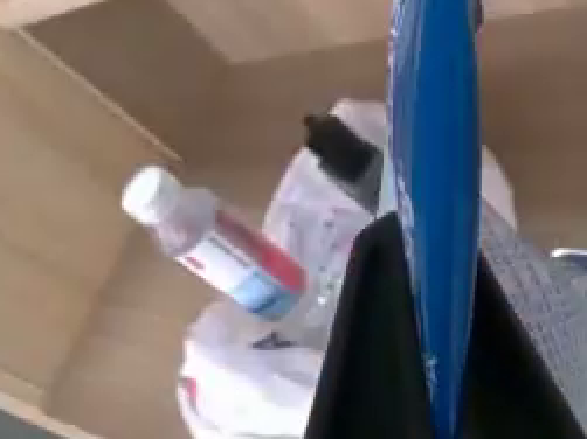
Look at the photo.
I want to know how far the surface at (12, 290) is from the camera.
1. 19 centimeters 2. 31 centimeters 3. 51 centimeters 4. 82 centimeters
4
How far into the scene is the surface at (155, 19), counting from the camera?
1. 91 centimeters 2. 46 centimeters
1
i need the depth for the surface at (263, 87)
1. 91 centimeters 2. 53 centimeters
1
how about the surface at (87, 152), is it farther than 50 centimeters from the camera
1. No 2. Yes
2
